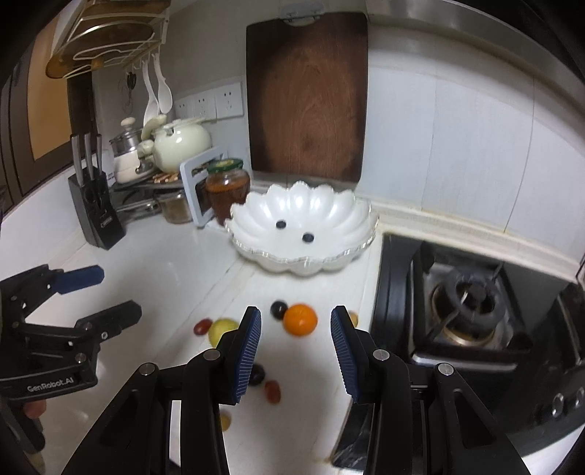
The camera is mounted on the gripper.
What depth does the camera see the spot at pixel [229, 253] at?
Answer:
It's 43 centimetres away.
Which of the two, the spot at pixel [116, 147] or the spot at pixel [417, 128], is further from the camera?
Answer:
The spot at pixel [116, 147] is the more distant one.
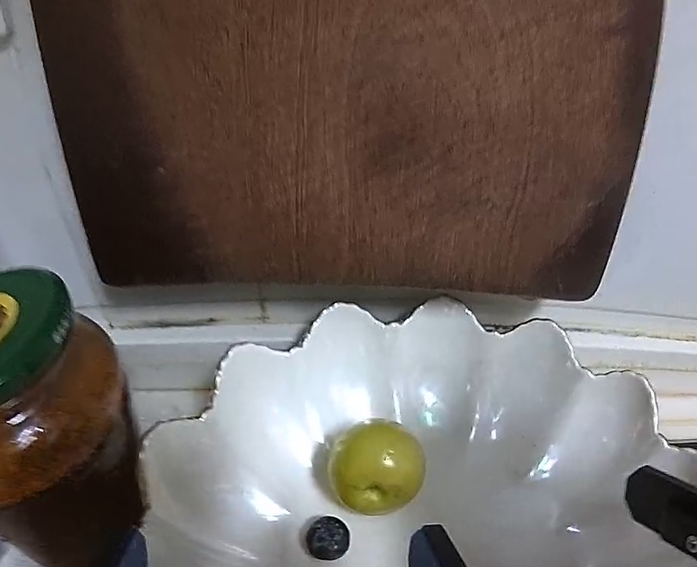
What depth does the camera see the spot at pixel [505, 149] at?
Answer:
It's 21 centimetres away.
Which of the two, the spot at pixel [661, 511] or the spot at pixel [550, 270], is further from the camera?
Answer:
The spot at pixel [550, 270] is the more distant one.
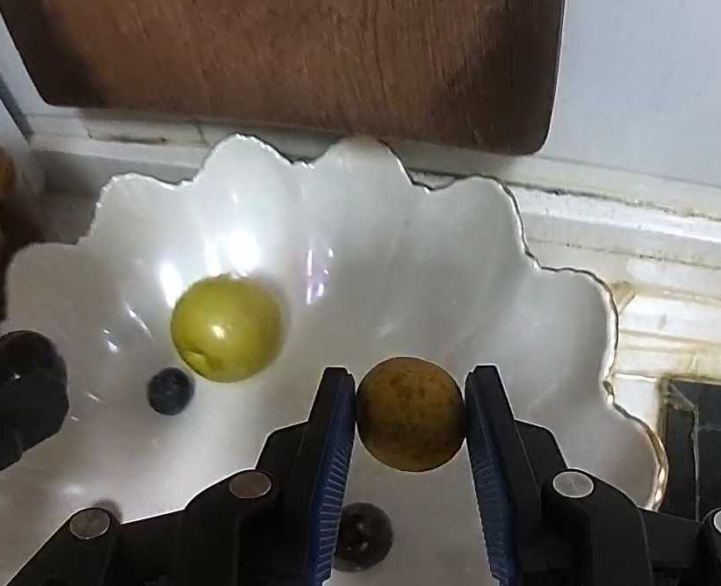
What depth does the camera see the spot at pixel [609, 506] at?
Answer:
It's 7 centimetres away.
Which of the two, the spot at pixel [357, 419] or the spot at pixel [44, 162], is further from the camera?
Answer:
The spot at pixel [44, 162] is the more distant one.
